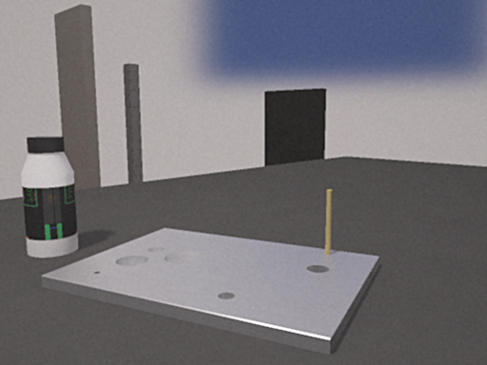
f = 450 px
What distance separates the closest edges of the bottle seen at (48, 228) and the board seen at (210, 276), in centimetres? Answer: 4 centimeters.
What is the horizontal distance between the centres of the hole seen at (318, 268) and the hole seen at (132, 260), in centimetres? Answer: 14 centimeters.
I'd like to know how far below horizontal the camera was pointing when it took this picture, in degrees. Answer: 9°.
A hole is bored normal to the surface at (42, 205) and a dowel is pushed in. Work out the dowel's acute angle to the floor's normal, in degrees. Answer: 90°.
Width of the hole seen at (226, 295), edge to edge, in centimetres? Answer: 1 centimeter.
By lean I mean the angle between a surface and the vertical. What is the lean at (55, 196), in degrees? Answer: 0°.
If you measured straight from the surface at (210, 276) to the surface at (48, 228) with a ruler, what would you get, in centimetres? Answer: 16 centimeters.
